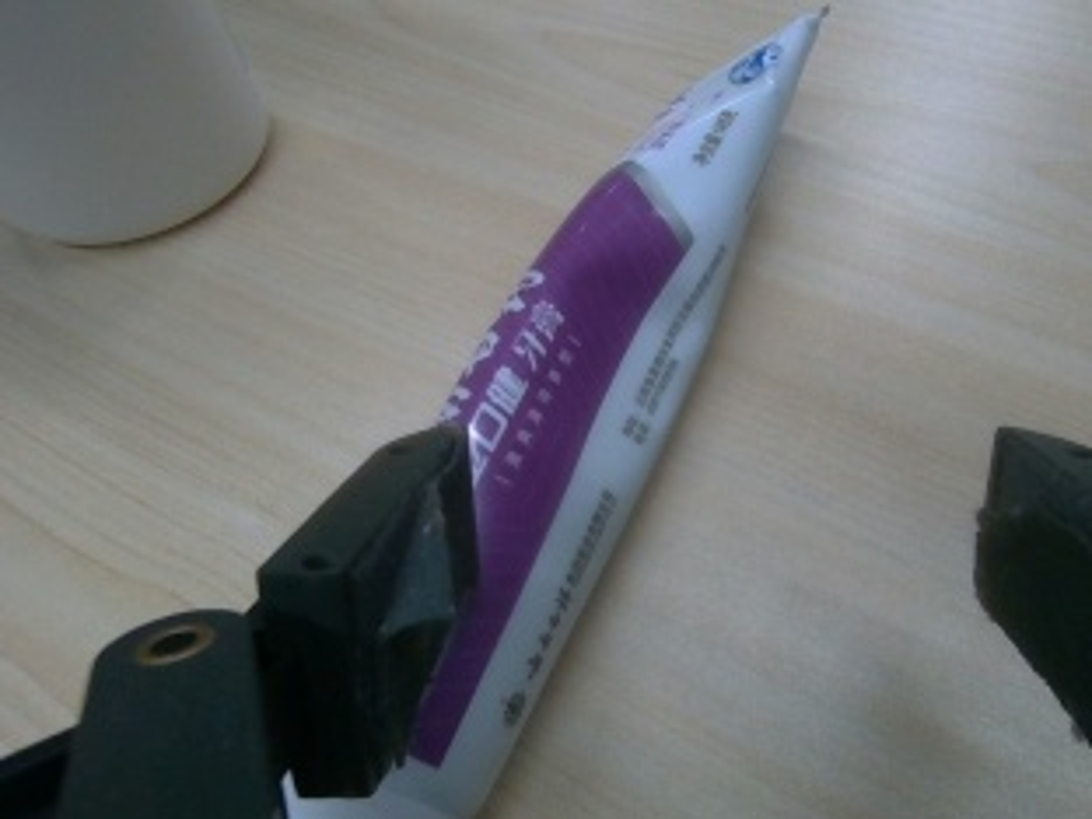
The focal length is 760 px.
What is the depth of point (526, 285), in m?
0.133
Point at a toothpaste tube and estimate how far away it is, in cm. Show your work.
Position in the image: (572, 386)
Edge pixels: (464, 373), (654, 464)
Size in the image = sqrt((654 - 464)**2 + (464 - 373)**2) = 211 px
Physical size ~ 3.5 cm
Depth = focal length * physical size / size in the image = 760 * 3.5 / 211 = 12.6 cm
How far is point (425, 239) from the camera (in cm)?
18.4
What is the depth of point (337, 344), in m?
0.168
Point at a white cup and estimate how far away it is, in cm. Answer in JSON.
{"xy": [92, 120], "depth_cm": 16.1}
